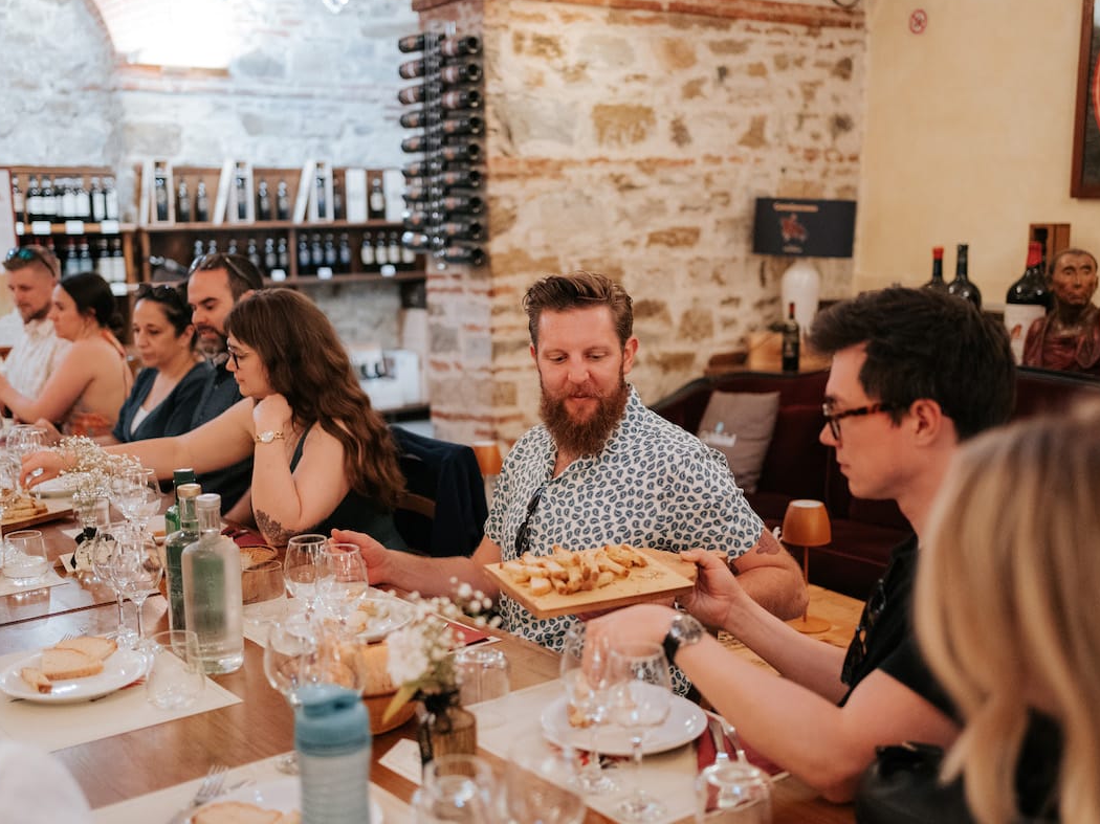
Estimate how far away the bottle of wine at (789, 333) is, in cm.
582.8
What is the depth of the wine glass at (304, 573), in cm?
208.8
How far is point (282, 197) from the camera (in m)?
8.46
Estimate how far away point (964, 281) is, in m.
5.31
